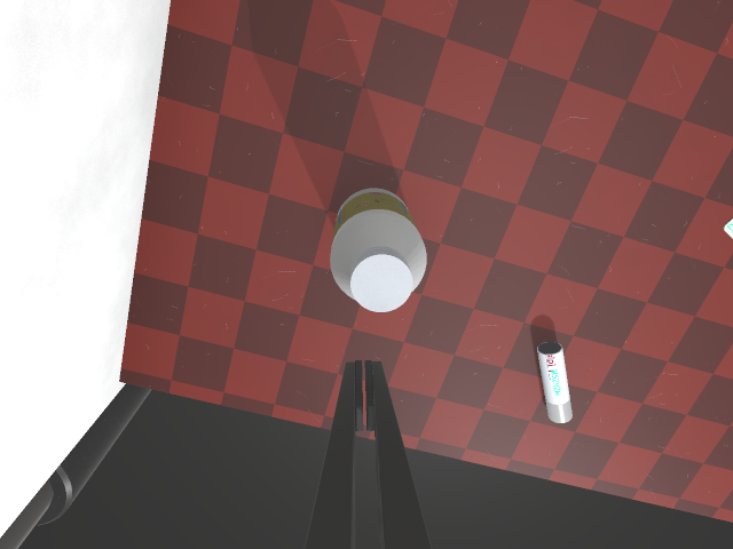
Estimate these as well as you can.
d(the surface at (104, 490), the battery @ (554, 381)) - 61 in
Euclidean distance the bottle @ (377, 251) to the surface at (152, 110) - 7 in
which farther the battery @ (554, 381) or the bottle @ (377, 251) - the battery
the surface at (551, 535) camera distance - 60 in
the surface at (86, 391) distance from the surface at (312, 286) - 6 in
